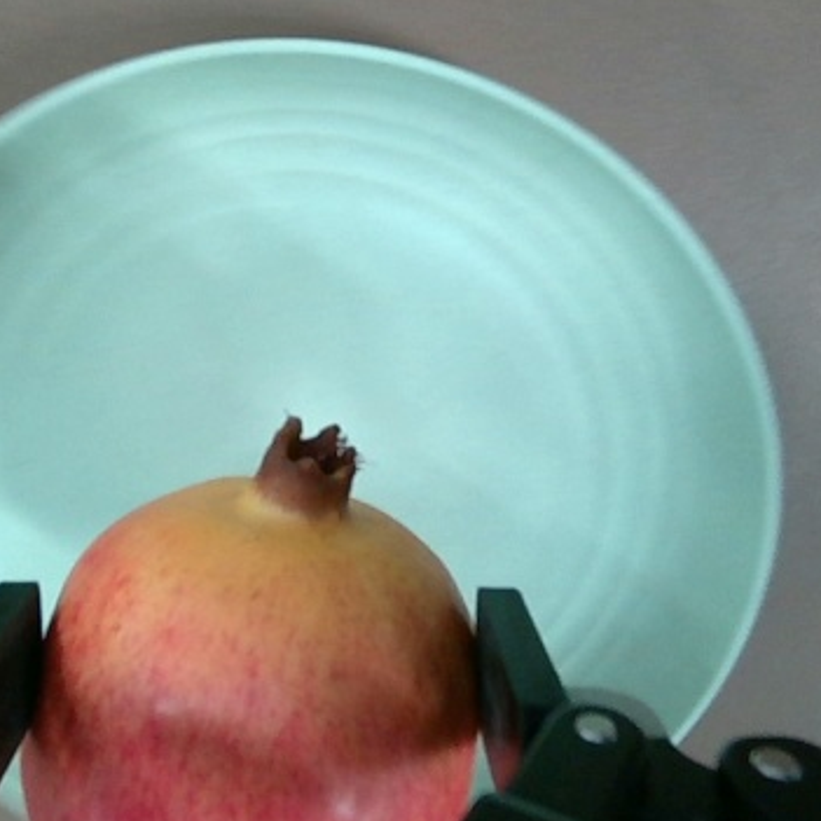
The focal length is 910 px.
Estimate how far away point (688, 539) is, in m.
0.23
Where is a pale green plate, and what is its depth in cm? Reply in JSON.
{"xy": [207, 242], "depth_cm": 21.9}
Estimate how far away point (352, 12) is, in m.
0.21
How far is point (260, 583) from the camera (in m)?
0.13
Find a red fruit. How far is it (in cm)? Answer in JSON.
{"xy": [258, 667], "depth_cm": 12.4}
